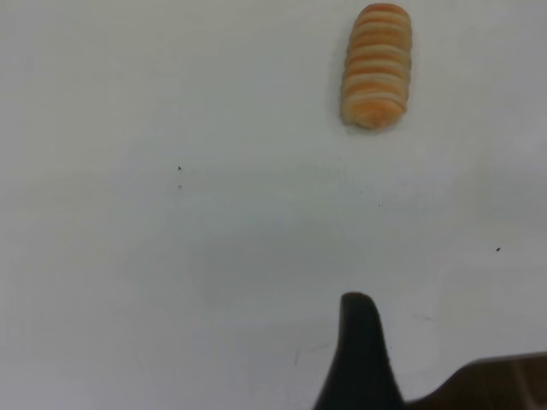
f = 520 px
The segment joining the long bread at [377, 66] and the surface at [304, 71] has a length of 0.086 metres.
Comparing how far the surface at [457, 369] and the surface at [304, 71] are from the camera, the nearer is the surface at [457, 369].
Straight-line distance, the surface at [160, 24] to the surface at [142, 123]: 0.136 metres.
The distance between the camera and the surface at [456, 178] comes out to 0.486 metres.
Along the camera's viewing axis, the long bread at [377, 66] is 0.501 metres out.
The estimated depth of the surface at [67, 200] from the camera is 0.495 metres.
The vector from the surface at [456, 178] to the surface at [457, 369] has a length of 0.173 metres.
